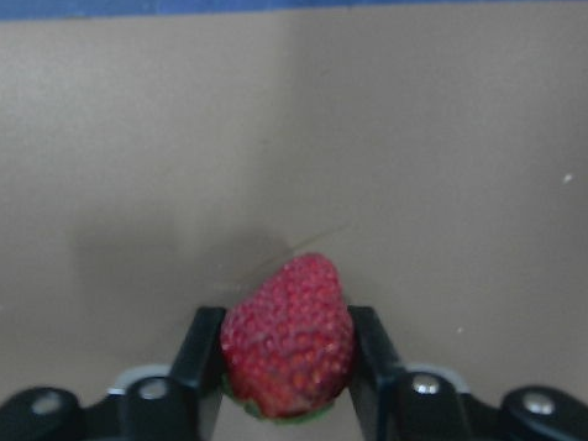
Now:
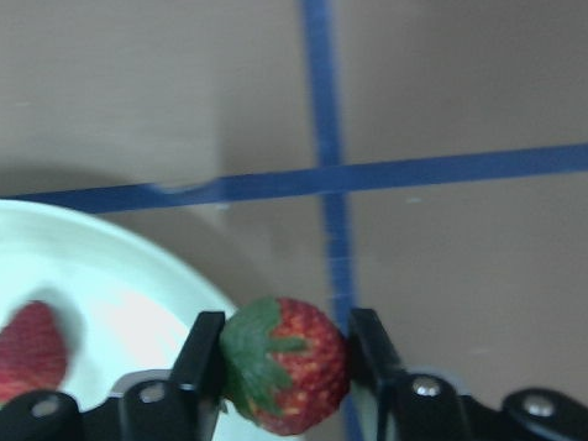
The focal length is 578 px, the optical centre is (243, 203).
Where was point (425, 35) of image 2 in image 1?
out of view
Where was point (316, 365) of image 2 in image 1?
moved
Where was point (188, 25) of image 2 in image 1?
out of view
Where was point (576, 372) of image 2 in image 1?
[142, 338]
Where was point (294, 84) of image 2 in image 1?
out of view
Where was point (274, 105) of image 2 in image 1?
out of view
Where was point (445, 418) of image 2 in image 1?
on the gripper
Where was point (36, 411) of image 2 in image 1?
on the gripper
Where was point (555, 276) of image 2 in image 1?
[86, 192]
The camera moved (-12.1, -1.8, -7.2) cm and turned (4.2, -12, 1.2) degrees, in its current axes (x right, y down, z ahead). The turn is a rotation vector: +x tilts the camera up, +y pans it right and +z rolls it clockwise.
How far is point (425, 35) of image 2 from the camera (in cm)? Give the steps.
In image 1: out of view, so can't triangulate
Depth by eye: about 19.0 cm
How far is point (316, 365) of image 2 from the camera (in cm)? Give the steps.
In image 1: it moved, so can't triangulate
Depth by eye: about 12.9 cm
